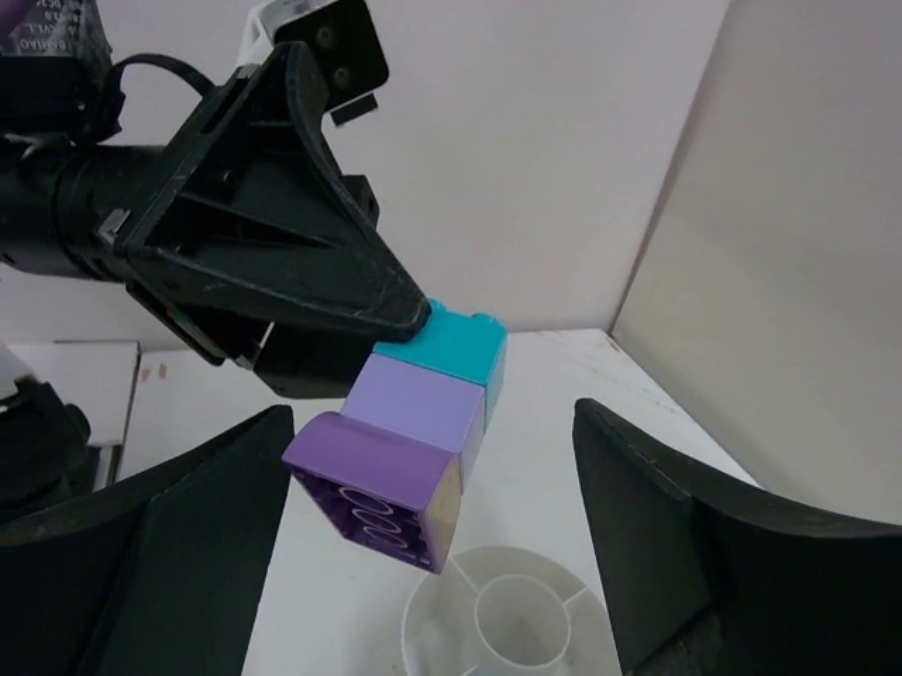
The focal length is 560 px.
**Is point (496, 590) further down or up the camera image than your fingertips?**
Down

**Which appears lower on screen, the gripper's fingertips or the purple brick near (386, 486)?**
The purple brick near (386, 486)

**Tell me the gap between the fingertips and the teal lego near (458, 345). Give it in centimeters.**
1.9 cm

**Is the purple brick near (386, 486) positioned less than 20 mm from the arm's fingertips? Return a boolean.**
False

